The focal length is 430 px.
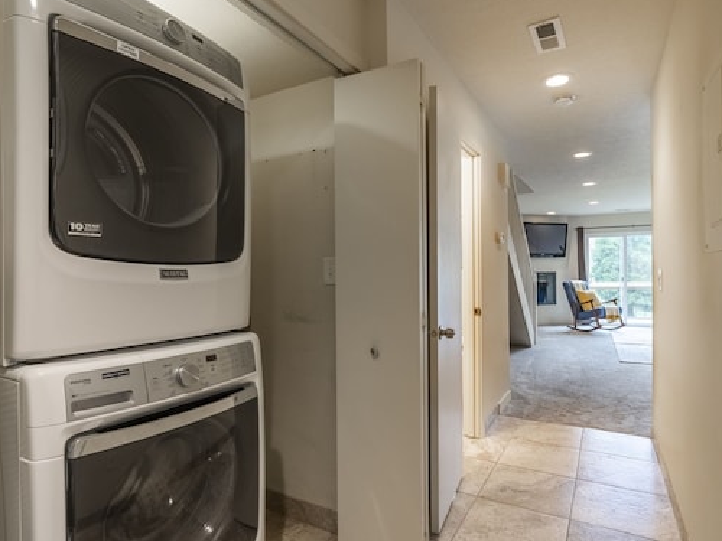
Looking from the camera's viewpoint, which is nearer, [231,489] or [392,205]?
[231,489]

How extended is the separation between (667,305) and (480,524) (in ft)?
4.91

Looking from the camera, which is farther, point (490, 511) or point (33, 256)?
point (490, 511)

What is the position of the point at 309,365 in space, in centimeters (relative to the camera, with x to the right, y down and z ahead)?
(-24, 45, 203)

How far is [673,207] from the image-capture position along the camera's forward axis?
204 cm

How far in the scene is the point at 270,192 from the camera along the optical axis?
2.10m

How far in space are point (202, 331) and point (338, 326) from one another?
0.69 m

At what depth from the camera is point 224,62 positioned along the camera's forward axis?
123 centimetres

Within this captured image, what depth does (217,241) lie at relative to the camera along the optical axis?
1.18 metres

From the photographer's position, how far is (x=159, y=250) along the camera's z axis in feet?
3.33

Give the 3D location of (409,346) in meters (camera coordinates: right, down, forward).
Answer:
(0.18, 0.28, 1.57)

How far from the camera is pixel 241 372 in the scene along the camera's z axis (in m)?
1.19

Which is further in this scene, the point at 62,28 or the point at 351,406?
the point at 351,406

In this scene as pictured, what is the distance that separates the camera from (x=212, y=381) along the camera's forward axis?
1.09 metres

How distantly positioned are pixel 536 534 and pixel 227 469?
1461 millimetres

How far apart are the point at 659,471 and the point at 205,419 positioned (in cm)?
258

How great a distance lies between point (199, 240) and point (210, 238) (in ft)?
0.12

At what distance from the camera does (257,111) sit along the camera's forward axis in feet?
7.14

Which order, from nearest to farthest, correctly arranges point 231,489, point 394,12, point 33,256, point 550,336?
1. point 33,256
2. point 231,489
3. point 394,12
4. point 550,336

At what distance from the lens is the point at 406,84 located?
1577 millimetres

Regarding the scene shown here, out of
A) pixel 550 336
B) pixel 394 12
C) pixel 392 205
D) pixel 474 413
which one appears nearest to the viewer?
pixel 392 205

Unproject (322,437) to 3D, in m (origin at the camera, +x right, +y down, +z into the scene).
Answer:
(-0.17, 0.77, 1.98)

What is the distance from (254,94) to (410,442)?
177cm
